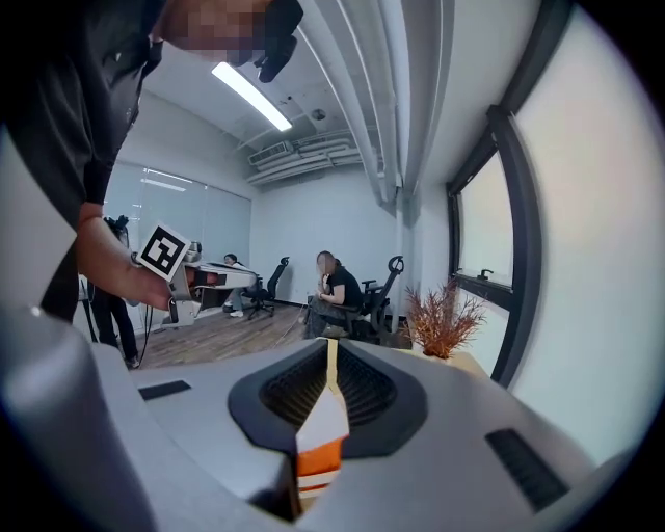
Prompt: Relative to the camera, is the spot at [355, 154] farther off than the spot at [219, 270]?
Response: Yes

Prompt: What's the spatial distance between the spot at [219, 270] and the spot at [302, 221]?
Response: 2.9 m or so.

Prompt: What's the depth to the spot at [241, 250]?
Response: Around 3.1 m.

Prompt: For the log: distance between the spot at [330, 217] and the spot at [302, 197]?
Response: Roughly 0.8 m.

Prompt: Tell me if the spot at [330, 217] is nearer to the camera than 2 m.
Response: No

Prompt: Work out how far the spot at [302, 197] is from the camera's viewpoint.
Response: That's 3.0 m.

